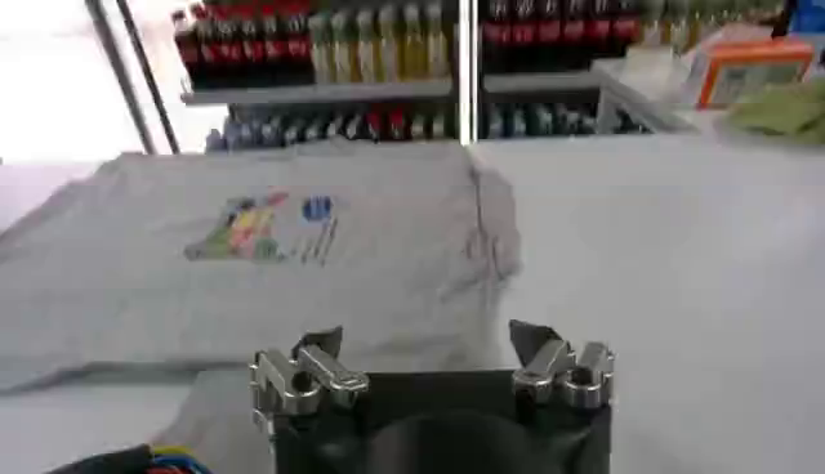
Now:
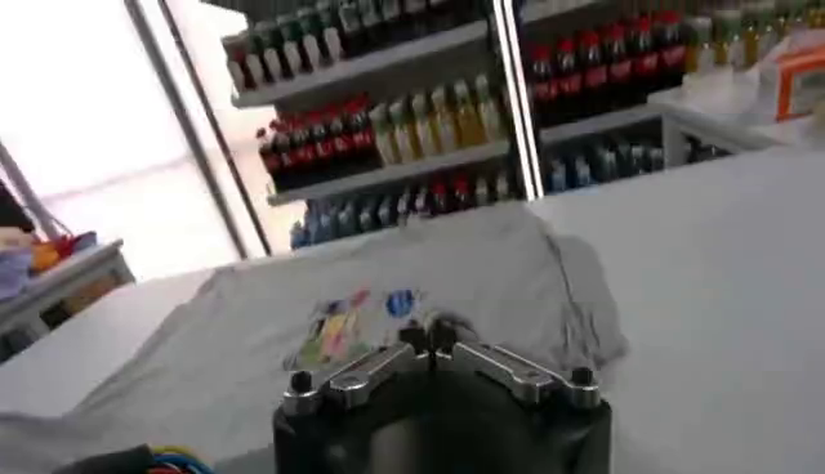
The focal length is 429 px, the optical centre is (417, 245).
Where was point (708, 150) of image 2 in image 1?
[636, 127]
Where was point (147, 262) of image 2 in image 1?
[30, 142]
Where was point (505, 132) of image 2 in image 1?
[450, 71]
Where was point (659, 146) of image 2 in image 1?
[593, 115]
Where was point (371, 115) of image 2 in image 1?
[311, 22]
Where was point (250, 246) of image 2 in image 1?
[157, 144]
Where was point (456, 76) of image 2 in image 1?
[410, 0]
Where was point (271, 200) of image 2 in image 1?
[185, 98]
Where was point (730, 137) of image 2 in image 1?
[656, 117]
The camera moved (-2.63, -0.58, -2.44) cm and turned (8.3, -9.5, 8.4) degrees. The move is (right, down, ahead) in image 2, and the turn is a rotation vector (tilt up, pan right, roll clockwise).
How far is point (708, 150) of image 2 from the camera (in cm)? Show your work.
Same point in image 1: (636, 127)
Lens distortion: small
With the camera's turn undone = (636, 127) rotated by (-8.3, 9.5, -8.4) degrees = (707, 145)
Shift in y = 145 − 150 = -5 px, too small to triangulate
Depth ≈ 126.9 cm
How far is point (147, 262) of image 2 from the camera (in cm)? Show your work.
Same point in image 1: (30, 142)
Lens distortion: small
With the camera's turn undone = (30, 142) rotated by (-8.3, 9.5, -8.4) degrees = (142, 259)
Shift in x = 142 − 147 = -5 px, too small to triangulate
Depth ≈ 264.6 cm
